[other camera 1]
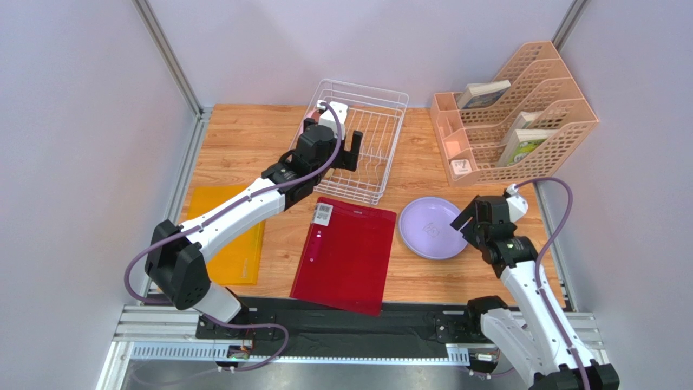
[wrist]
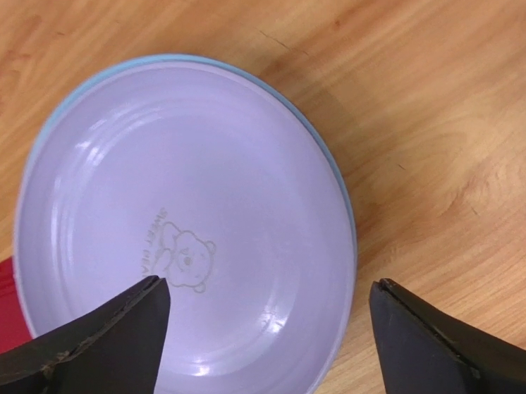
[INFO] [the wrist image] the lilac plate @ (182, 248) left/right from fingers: left 0.047 meters
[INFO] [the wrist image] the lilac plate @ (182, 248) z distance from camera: 0.256 meters
